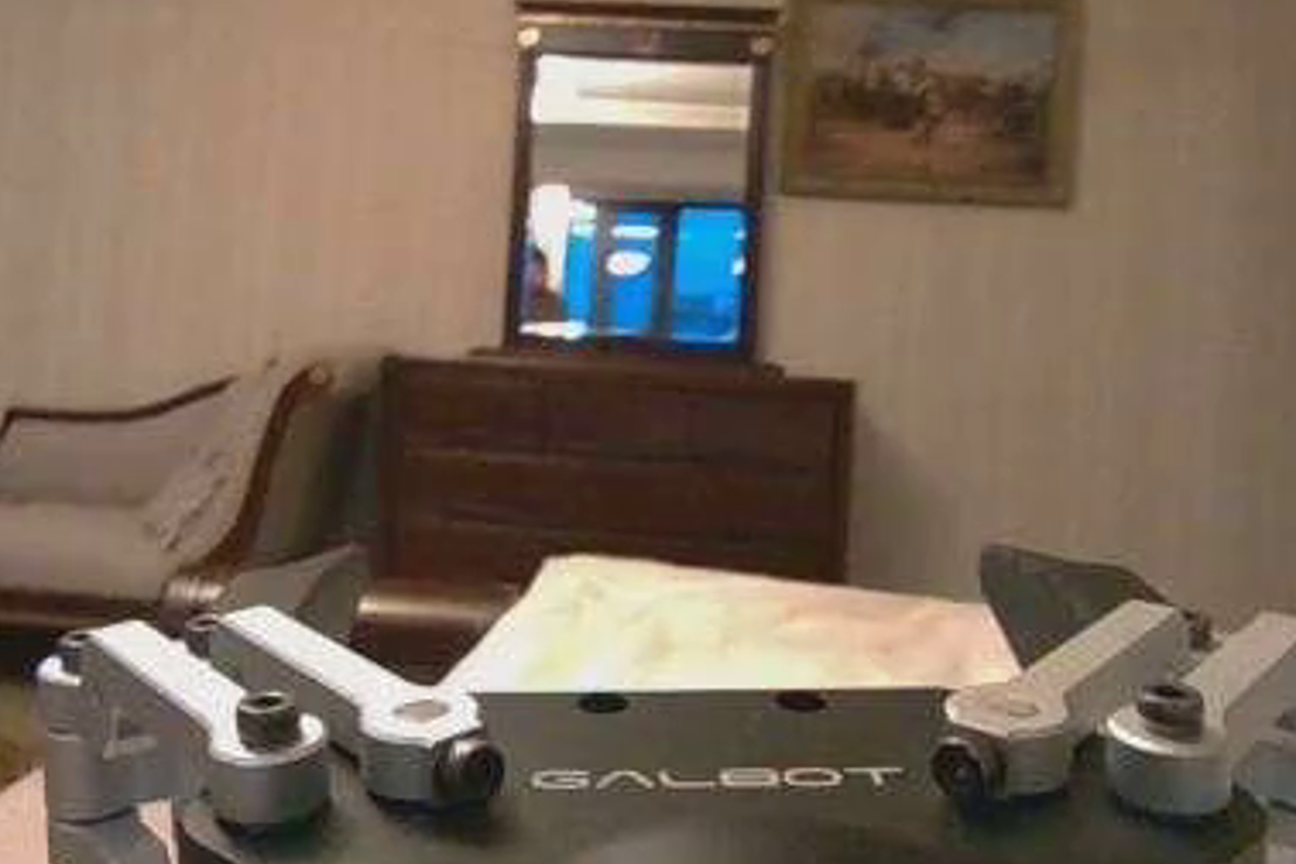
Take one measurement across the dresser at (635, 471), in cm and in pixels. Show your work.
Real size ≈ 106.7 cm
Edge pixels: (382, 471), (848, 471)
Size in pixels = 848 − 382 = 466 px
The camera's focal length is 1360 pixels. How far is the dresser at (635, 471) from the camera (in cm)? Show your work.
Distance = focal length × real size / size in pixels = 1360 × 106.7 / 466 = 311.4 cm
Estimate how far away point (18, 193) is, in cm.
367.0
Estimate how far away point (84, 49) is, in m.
3.690
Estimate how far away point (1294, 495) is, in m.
3.433
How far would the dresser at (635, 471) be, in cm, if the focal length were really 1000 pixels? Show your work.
Distance = focal length × real size / size in pixels = 1000 × 106.7 / 466 = 229.0 cm
